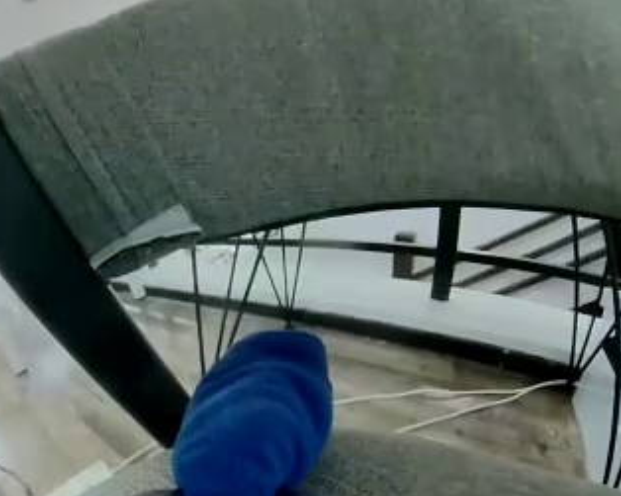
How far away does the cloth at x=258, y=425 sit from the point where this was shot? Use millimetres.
89
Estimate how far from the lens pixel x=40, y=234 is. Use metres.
0.094
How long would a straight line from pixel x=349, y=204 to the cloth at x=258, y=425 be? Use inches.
4.7
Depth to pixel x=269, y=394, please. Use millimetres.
102
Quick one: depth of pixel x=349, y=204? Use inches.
6.5
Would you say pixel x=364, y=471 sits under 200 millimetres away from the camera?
Yes.
